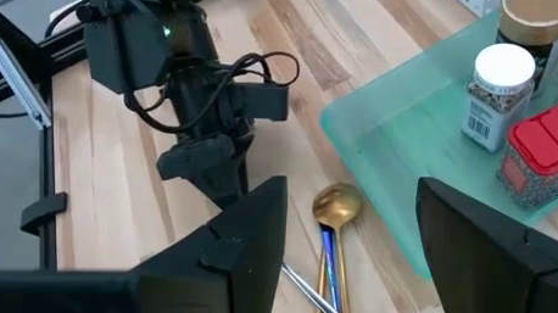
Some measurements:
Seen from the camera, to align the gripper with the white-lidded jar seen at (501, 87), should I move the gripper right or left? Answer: right
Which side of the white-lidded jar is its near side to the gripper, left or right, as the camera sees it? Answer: left
